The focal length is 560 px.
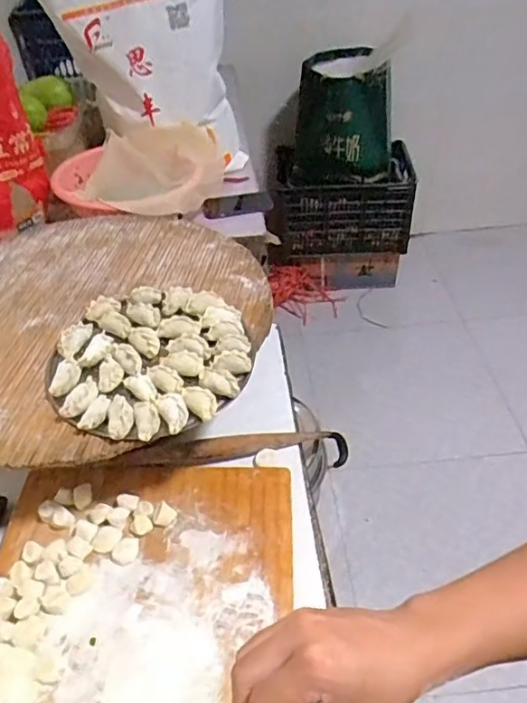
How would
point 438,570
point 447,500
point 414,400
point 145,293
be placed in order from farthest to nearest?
point 414,400 > point 447,500 > point 438,570 > point 145,293

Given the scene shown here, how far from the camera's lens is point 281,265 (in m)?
2.174

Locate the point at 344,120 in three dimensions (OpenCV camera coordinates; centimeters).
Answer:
(26.6, -75.2, 186.8)

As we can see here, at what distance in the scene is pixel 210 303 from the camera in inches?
31.46

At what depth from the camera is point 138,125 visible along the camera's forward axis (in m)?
1.296

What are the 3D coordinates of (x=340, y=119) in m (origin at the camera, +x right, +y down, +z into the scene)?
(0.254, -0.764, 1.888)

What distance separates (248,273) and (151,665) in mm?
548

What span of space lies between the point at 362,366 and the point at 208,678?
4.851 ft

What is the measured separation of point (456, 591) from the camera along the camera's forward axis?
36.0 centimetres

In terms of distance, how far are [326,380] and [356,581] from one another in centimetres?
67.6

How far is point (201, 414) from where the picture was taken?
2.150 ft

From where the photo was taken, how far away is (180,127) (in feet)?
4.213

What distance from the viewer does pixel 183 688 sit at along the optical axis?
584mm

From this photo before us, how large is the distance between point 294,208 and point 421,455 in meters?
0.991

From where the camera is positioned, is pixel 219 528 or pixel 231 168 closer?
pixel 219 528

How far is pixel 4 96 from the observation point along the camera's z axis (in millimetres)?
1034

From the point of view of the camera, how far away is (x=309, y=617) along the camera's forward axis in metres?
0.319

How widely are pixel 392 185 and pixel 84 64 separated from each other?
1187 millimetres

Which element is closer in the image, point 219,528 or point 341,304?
point 219,528

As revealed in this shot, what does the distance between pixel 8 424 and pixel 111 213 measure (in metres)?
0.533

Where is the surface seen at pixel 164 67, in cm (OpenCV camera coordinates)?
(-21.4, -61.0, 123.1)

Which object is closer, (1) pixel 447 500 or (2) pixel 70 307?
(2) pixel 70 307

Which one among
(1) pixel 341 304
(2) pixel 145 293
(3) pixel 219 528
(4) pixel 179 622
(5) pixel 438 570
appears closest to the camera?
(4) pixel 179 622
